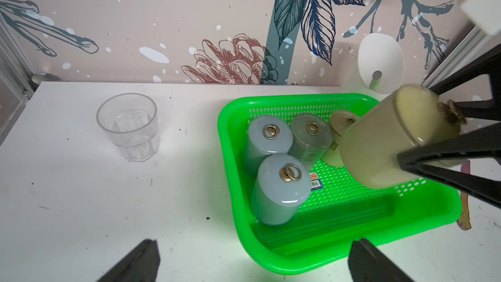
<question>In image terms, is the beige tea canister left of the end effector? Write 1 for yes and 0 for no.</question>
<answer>0</answer>
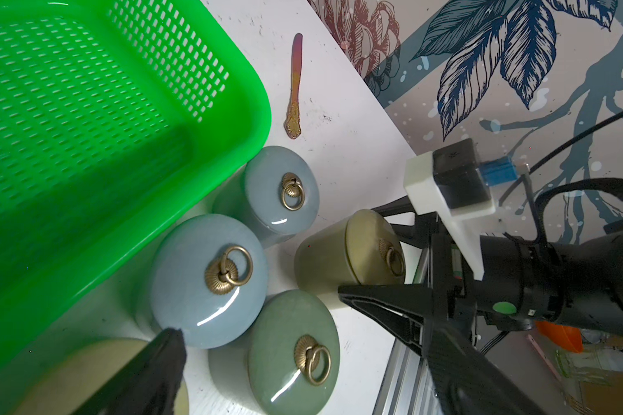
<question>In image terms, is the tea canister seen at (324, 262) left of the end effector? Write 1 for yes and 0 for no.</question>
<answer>0</answer>
